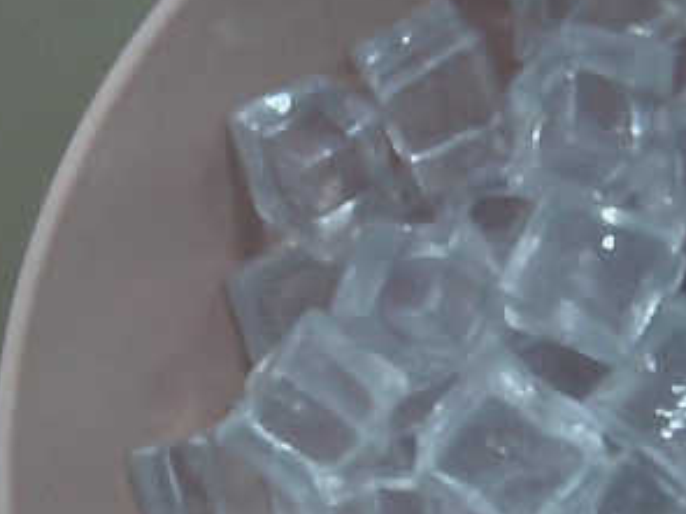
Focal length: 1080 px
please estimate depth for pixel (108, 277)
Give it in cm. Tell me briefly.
Roughly 18.0 cm from the viewpoint.
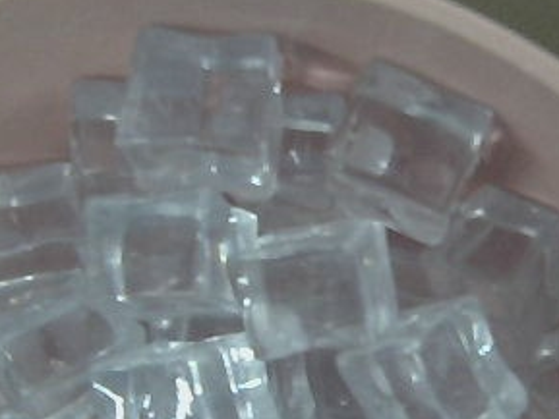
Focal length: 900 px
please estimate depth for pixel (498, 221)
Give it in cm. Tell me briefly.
Roughly 15.3 cm from the viewpoint.
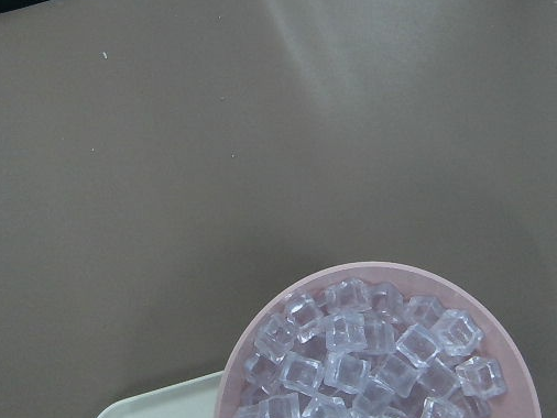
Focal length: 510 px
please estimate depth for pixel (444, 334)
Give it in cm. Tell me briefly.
Roughly 34.8 cm from the viewpoint.
